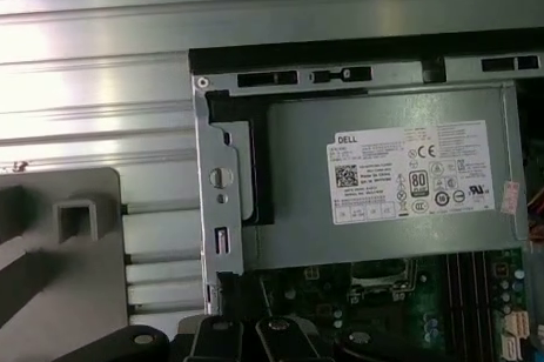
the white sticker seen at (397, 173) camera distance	21.6 cm.
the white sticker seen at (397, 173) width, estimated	4.1 cm.
